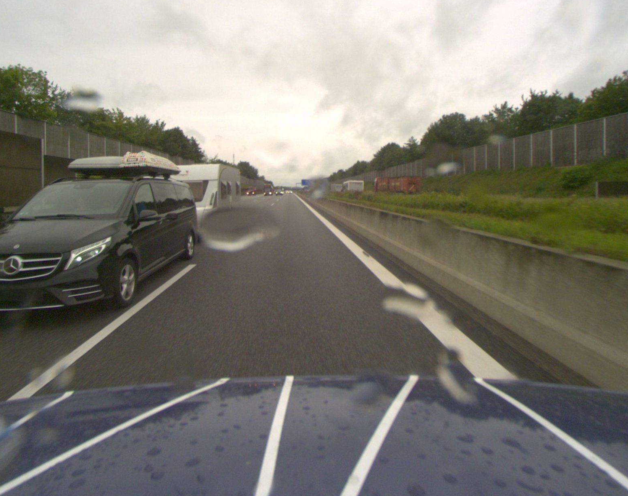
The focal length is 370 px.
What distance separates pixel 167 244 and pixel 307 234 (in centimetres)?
709

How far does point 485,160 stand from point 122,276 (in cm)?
6976

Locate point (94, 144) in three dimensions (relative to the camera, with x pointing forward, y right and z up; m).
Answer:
(44.42, -28.62, 13.29)

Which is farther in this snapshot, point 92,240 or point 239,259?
point 239,259

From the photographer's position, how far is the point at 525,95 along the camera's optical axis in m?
55.5

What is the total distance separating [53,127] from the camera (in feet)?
120

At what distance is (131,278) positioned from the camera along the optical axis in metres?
5.16

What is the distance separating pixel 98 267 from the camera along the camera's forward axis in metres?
4.47

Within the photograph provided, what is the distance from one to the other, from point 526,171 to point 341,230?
156 feet

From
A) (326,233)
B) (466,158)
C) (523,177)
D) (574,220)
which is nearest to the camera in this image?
(574,220)

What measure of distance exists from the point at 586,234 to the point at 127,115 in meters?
65.6

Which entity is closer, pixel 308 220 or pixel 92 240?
pixel 92 240

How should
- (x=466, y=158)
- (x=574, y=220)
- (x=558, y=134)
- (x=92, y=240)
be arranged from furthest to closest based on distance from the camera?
(x=466, y=158), (x=558, y=134), (x=574, y=220), (x=92, y=240)

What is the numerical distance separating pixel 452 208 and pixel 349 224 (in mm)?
5439

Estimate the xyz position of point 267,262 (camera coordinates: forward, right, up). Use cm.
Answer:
(855, -111, -30)

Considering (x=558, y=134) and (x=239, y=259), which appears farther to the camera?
(x=558, y=134)

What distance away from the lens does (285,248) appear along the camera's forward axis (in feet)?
34.3

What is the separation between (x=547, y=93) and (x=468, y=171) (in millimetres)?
18594

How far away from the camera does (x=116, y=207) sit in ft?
23.3

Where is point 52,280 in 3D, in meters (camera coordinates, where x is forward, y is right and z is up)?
(4.09, -2.99, -0.37)

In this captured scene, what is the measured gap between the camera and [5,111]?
98.8ft

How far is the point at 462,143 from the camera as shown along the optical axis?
7580 cm

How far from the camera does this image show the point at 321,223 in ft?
56.0
